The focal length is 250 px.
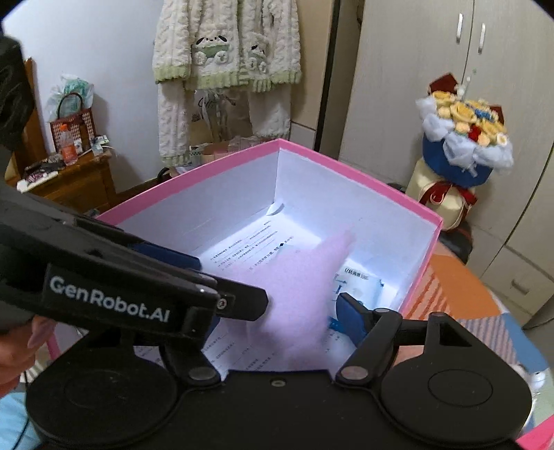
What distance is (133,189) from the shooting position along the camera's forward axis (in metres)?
1.375

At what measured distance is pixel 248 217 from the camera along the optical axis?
1.053 ft

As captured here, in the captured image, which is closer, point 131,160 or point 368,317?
point 368,317

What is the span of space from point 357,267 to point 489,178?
0.677 metres

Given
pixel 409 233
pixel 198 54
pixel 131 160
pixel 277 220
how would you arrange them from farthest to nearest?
pixel 131 160 > pixel 198 54 > pixel 277 220 > pixel 409 233

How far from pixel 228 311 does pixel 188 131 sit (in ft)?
3.014

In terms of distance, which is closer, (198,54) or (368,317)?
(368,317)

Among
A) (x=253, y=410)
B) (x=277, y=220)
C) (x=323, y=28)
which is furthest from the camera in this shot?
(x=323, y=28)

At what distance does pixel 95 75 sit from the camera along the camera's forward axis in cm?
82.3

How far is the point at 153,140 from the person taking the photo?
1299 mm

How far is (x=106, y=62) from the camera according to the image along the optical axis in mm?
818

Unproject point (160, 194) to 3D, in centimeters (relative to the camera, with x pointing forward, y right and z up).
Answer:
(20.3, -10.0, 4.0)

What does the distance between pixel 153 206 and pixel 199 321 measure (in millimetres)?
166

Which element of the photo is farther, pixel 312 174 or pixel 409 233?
pixel 312 174

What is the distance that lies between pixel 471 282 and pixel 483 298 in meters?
0.032

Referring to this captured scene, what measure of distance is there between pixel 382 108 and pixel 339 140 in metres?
0.323

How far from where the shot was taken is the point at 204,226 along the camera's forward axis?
0.881ft

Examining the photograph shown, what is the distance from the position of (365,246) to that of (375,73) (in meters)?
0.698

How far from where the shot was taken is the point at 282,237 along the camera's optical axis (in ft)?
1.046

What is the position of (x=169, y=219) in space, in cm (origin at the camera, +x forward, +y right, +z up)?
(22.4, -10.0, 2.0)

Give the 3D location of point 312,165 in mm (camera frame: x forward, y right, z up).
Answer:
(275, 38, 83)

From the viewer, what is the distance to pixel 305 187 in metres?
0.298

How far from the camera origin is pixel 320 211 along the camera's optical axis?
29.9cm
